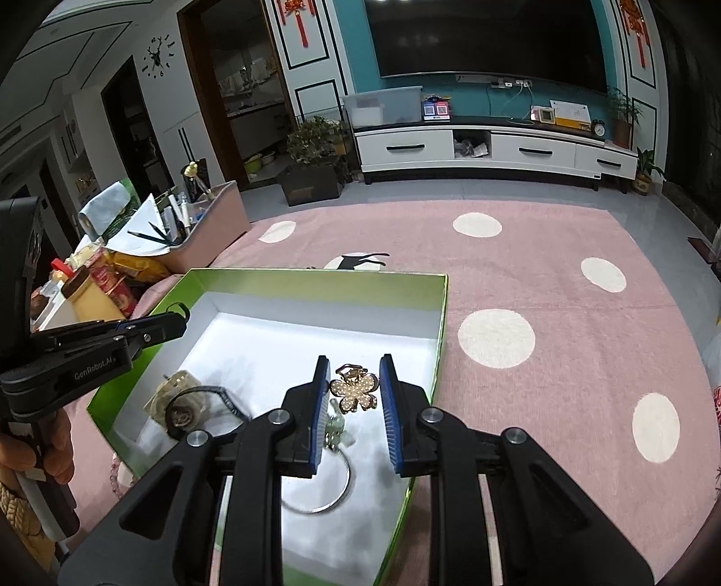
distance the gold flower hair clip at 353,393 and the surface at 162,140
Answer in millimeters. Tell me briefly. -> Somewhere around 3233mm.
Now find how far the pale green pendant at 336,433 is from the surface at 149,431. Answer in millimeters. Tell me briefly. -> My estimate is 204mm.
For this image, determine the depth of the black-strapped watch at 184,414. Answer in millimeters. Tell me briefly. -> About 188mm from the camera.
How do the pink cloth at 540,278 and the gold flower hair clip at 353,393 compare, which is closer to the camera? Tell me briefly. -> Looks like the gold flower hair clip.
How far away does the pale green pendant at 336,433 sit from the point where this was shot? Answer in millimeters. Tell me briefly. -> 180mm.
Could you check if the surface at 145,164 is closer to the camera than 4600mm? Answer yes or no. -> yes
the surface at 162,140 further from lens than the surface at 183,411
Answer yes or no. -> yes
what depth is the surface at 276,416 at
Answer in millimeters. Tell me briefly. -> Approximately 77mm.
